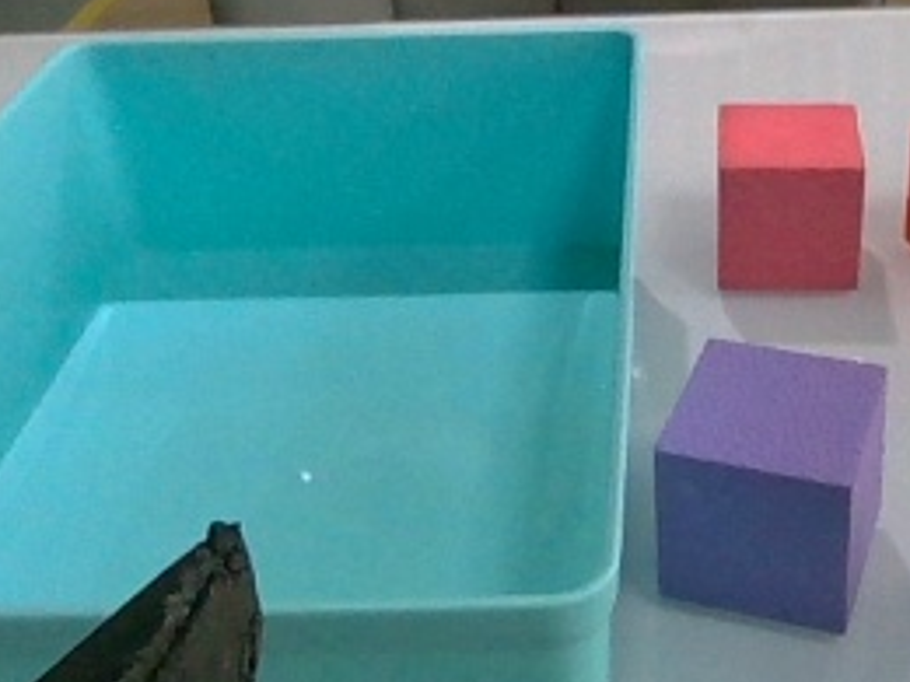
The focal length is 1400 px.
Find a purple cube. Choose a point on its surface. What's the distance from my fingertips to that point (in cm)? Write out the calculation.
Where the fingertips would meet: at (782, 518), depth: about 10.2 cm
Purple cube: at (775, 438), depth: about 40.4 cm
Forward = object depth - fingertip depth = 40.4 - 10.2 = 30.2 cm
Right of the fingertips: about 2.4 cm
Down from the fingertips: about 4.1 cm
Straight-line distance = sqrt(forward^2 + right^2 + down^2) = sqrt(30.2^2 + 2.4^2 + 4.1^2) = 30.6 cm
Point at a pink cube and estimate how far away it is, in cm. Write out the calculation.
Pixel: (789, 159)
Opposite edges: (791, 106), (791, 288)
Span in the image = 288 - 106 = 182 px
Actual span: about 7.6 cm
Depth = focal length * actual span / span in the image = 1400 * 7.6 / 182 = 58.5 cm
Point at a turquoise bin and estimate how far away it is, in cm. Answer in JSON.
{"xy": [285, 288], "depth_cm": 59.6}
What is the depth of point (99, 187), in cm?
58.5
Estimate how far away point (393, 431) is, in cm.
51.3
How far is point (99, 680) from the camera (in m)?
0.081
